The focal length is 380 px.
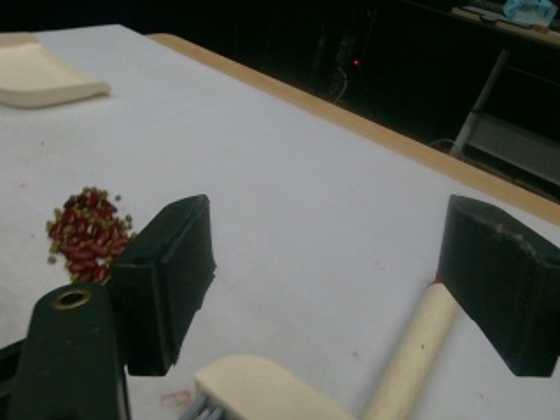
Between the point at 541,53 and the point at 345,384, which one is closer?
the point at 345,384

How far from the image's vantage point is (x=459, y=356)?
0.230m

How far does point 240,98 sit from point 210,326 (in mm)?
334

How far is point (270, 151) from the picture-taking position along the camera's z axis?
0.390 metres

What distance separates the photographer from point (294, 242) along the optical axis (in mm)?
288

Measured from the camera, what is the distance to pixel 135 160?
0.341 metres

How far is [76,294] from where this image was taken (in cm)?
6.9

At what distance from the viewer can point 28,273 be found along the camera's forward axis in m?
0.231

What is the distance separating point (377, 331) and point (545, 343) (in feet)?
0.577

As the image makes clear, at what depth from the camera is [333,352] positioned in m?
0.219

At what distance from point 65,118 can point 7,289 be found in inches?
8.51

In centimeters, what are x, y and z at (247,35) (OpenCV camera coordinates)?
(-12.5, -68.6, 150.0)

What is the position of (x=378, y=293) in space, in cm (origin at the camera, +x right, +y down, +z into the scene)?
(6.9, 5.8, 26.1)

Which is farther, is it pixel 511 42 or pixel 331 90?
pixel 331 90

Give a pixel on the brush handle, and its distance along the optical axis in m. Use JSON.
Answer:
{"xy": [408, 349], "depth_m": 0.226}

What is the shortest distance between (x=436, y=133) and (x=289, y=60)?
74.2 centimetres

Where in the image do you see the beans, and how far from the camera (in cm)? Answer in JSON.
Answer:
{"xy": [88, 231], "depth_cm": 26.2}

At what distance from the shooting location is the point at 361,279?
10.55 inches

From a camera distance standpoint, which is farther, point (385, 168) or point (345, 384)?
point (385, 168)
